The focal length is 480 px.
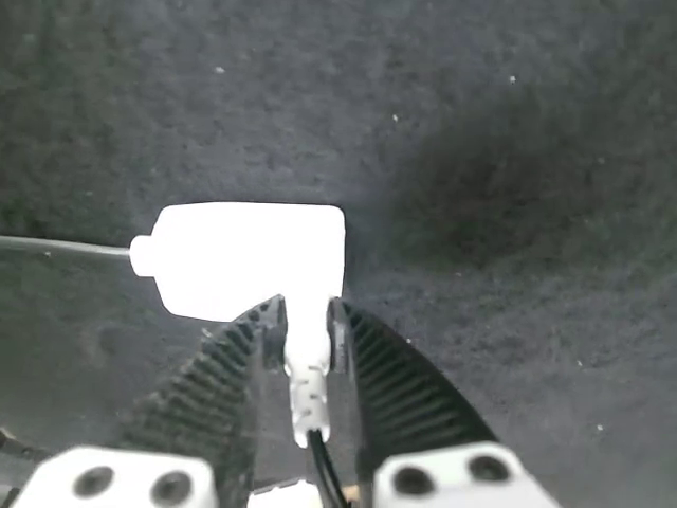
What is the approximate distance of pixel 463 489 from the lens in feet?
0.239

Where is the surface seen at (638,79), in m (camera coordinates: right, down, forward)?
(0.065, -0.035, 0.102)

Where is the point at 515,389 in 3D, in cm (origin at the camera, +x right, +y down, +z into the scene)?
(6.6, 5.2, 17.4)

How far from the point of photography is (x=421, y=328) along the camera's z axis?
0.507 ft

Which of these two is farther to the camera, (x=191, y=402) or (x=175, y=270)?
(x=175, y=270)

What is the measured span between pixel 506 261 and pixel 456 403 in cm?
5.6

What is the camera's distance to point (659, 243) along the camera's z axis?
129mm

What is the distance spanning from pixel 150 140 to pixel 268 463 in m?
0.159

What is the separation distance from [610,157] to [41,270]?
158 mm

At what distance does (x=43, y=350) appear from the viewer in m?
0.170

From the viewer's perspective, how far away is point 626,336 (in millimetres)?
154

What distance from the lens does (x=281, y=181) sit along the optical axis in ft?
0.396

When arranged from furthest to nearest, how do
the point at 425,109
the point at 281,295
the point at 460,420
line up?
the point at 281,295 → the point at 425,109 → the point at 460,420

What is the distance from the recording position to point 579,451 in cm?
19.9

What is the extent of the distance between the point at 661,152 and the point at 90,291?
0.526 ft

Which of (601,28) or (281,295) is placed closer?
(601,28)

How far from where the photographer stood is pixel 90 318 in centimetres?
15.7
